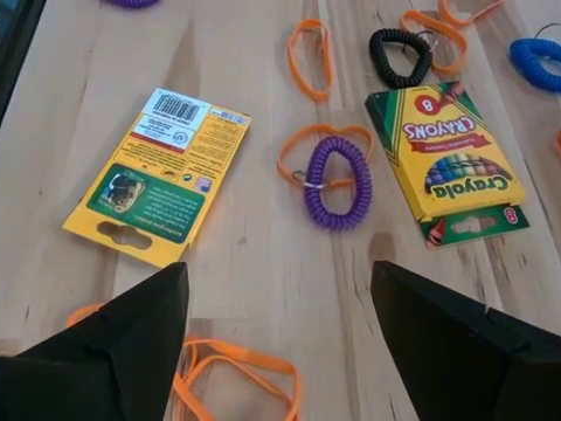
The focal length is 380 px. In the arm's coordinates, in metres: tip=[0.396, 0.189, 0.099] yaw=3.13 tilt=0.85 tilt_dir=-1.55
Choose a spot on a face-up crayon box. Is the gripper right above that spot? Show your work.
Face-up crayon box: at (459, 167)
Going straight down, the gripper lands at: (277, 335)
Offset right in the image ≈ 0.119 m
Offset up in the image ≈ 0.101 m
Image right, in the arm's axes = (cos(yaw), sin(yaw)) = (cos(3.13), sin(3.13)) = (-1.000, 0.012)
Image up, in the arm's axes = (-sin(yaw), cos(yaw)) = (-0.012, -1.000)
Move = offset right × image right + offset up × image up = 0.119 × (-1.000, 0.012) + 0.101 × (-0.012, -1.000) = (-0.120, -0.100) m
Target = tip + move = (0.396, 0.189) + (-0.120, -0.100) = (0.276, 0.089) m
Length of the move = √((-0.120)² + (-0.100)²) = 0.156 m
Lined up (within 0.02 m)? 0.156 ≥ 0.02, so no
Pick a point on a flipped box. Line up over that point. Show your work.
Flipped box: at (158, 177)
Going straight down, the gripper lands at: (277, 335)
Offset right in the image ≈ -0.071 m
Offset up in the image ≈ 0.090 m
Image right, in the arm's axes = (cos(yaw), sin(yaw)) = (cos(3.13), sin(3.13)) = (-1.000, 0.012)
Image up, in the arm's axes = (-sin(yaw), cos(yaw)) = (-0.012, -1.000)
Move = offset right × image right + offset up × image up = -0.071 × (-1.000, 0.012) + 0.090 × (-0.012, -1.000) = (0.070, -0.091) m
Target = tip + move = (0.396, 0.189) + (0.070, -0.091) = (0.466, 0.098) m
Length of the move = √(0.070² + (-0.091)²) = 0.115 m
Lined up to begin with (within 0.02 m)? 0.115 ≥ 0.02, so no
